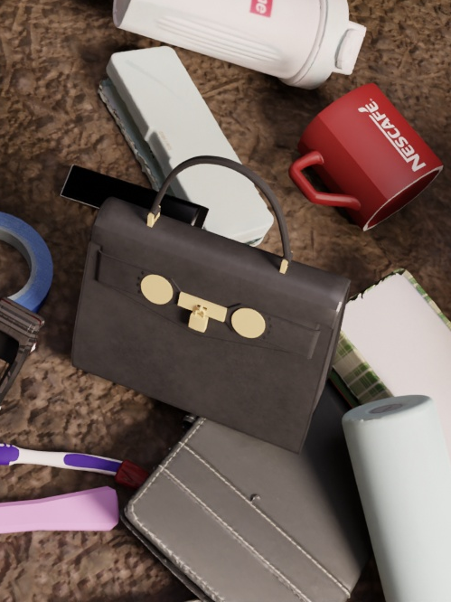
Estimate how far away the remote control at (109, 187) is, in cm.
65.9
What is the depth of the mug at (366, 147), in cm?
72.6
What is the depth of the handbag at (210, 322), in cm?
54.2
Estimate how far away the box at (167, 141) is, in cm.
70.4
